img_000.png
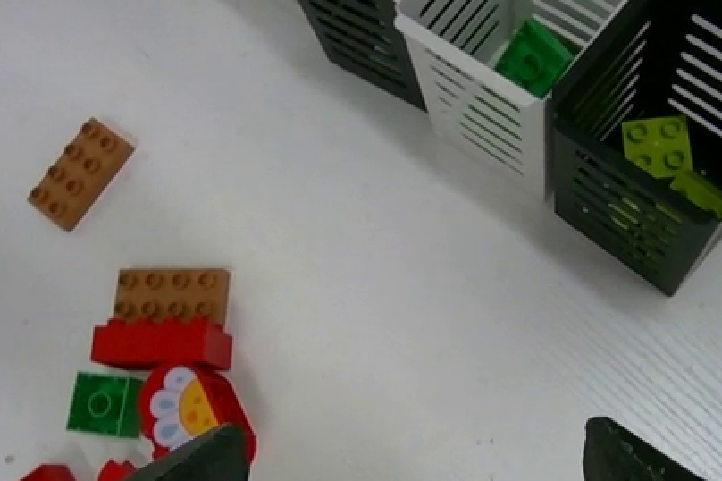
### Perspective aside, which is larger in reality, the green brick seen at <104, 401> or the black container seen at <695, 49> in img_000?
The black container

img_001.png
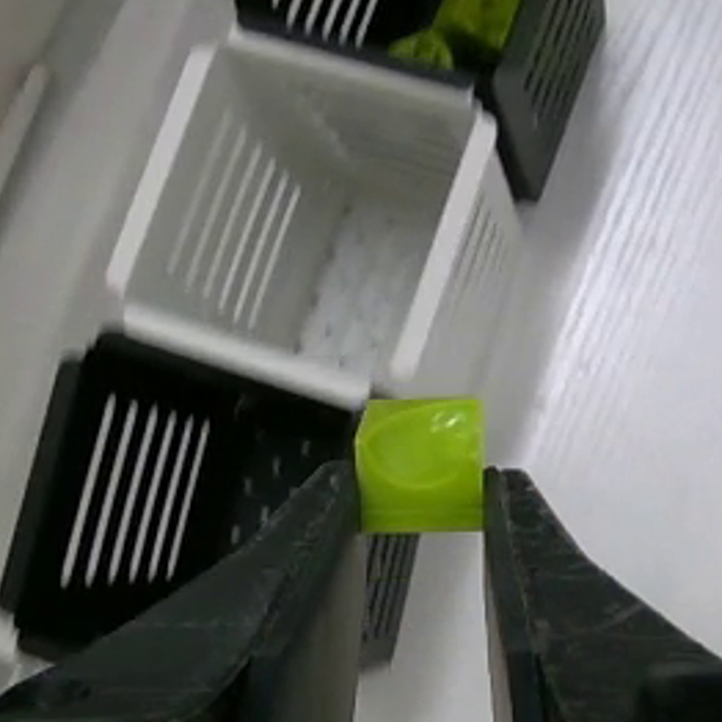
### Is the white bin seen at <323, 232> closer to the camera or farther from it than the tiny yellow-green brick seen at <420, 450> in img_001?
Farther

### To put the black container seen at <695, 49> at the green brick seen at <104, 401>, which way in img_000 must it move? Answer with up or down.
Down

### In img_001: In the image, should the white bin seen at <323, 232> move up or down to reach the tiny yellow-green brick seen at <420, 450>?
Down

